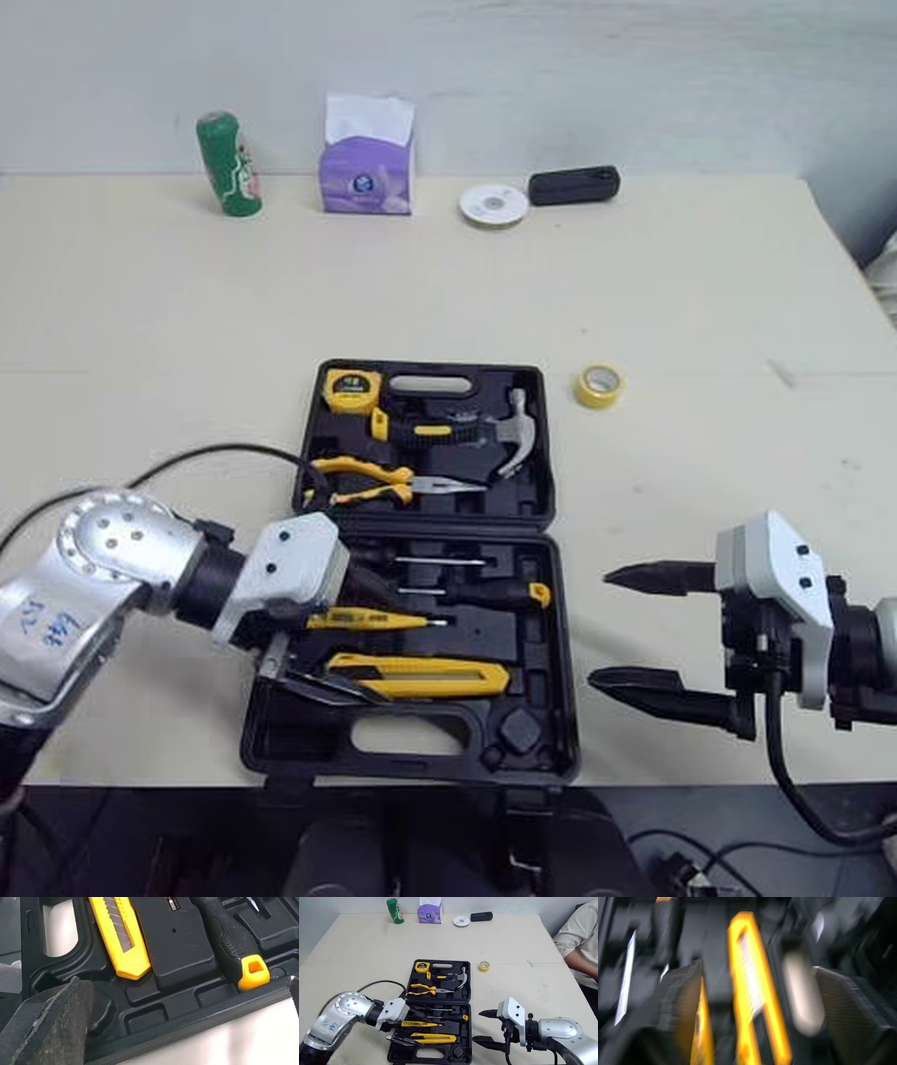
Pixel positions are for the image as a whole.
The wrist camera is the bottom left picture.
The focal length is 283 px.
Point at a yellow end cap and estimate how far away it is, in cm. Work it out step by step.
Location: (248, 979)
Endpoints: (243, 958), (257, 987)
Span in the image = sqrt((257 - 243)^2 + (987 - 958)^2) = 32 px
Real span: about 1.8 cm
Distance from the camera = focal length * real span / span in the image = 283 * 1.8 / 32 = 15.9 cm
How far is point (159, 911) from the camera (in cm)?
19.5
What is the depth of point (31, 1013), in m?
0.068
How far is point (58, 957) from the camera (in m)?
0.179
